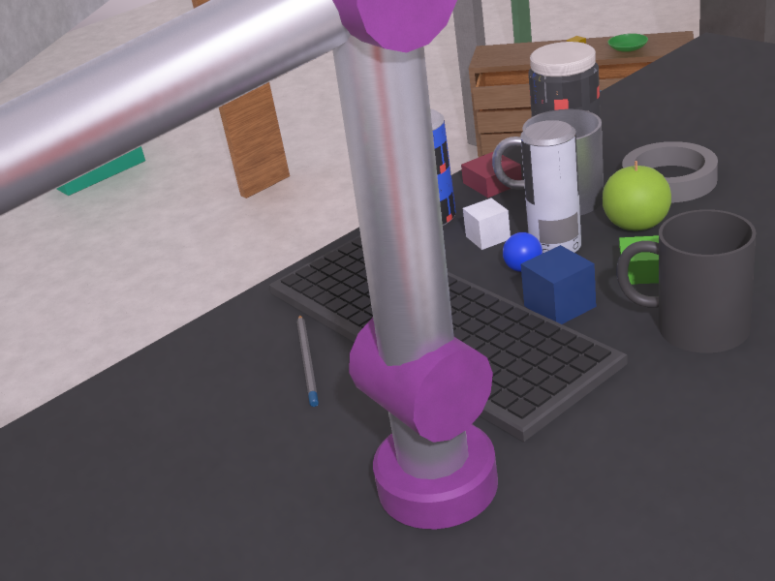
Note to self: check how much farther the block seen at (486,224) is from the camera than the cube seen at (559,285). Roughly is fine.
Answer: 14 centimetres
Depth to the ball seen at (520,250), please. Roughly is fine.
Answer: 100 centimetres
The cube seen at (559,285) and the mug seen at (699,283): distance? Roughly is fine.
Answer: 13 centimetres
